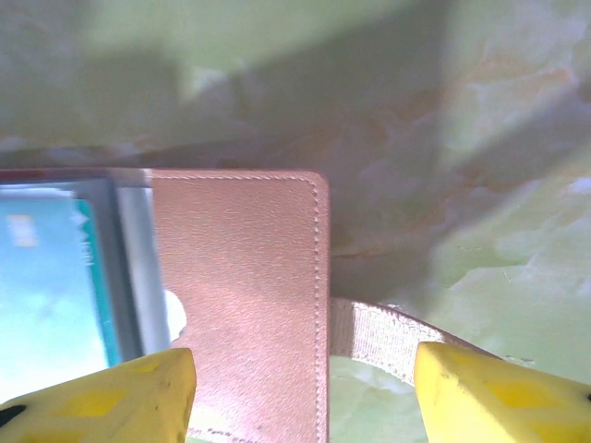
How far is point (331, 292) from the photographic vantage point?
0.430ft

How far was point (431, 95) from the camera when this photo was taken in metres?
0.110

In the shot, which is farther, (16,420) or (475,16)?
(475,16)

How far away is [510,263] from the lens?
12.2 centimetres

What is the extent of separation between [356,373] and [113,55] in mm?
142

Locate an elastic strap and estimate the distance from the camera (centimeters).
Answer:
[379,337], 13.1 centimeters

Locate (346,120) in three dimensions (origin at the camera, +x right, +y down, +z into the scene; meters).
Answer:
(0.016, -0.032, 0.115)

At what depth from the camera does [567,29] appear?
0.102m

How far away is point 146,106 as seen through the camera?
119mm

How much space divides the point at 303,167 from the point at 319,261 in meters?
0.032

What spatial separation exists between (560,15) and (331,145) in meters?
0.074

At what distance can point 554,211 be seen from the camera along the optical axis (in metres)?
0.116

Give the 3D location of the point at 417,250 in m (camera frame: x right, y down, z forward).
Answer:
(0.041, 0.010, 0.124)

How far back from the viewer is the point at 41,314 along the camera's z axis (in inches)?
4.97

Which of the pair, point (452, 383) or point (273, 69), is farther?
point (273, 69)

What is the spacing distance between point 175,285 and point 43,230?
4.7cm

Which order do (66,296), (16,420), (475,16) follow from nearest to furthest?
(16,420) → (475,16) → (66,296)

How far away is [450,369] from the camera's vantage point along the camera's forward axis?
0.243ft
